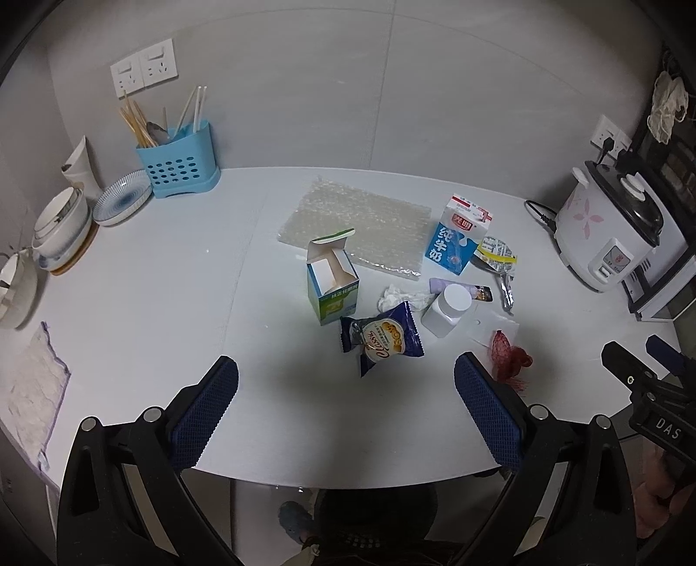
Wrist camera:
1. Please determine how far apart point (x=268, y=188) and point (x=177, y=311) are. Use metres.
Roughly 0.283 m in a straight line.
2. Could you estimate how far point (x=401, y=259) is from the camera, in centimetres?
Maybe 39.6 cm.
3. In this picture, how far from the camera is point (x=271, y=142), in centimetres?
The depth is 46.3 cm.
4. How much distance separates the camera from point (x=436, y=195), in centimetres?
49.9 cm from the camera.
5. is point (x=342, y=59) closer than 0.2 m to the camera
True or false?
false
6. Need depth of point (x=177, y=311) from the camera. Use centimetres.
Roughly 32.4 cm.
